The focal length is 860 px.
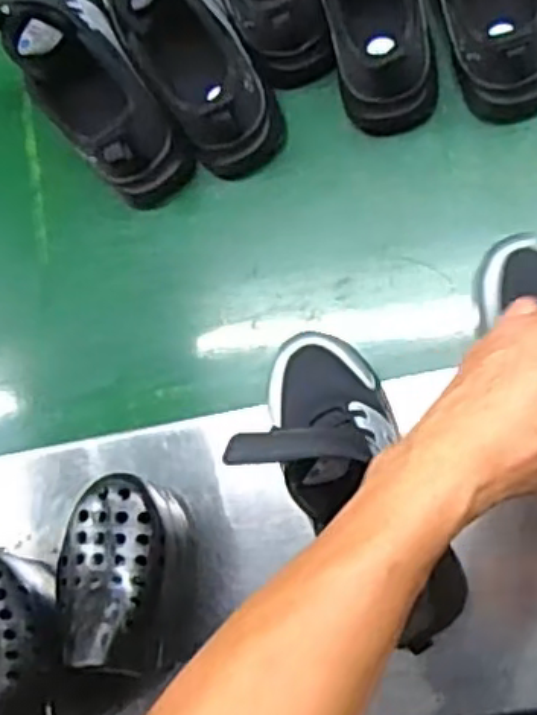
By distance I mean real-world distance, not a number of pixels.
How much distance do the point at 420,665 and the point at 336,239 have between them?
31.5cm

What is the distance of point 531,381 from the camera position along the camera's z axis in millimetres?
383

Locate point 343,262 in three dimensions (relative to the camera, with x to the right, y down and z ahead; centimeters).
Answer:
(5.8, -7.2, 65.2)

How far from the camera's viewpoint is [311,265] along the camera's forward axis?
0.657 metres

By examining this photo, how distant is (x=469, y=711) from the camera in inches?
21.87

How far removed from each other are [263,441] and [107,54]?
0.314 m

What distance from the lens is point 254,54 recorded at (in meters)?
0.662

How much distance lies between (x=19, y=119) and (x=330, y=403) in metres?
0.369

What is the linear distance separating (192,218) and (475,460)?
38.7 cm

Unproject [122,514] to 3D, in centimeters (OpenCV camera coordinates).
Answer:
(-8.9, 9.9, 55.1)

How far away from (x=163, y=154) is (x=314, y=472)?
290 millimetres

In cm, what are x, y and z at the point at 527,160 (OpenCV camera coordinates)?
(19.2, -14.6, 62.2)

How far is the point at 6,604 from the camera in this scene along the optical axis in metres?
0.557

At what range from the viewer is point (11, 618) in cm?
55.1

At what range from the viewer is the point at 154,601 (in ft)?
1.803

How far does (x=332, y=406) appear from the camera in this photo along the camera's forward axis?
1.876 feet

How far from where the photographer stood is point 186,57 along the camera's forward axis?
0.655 meters
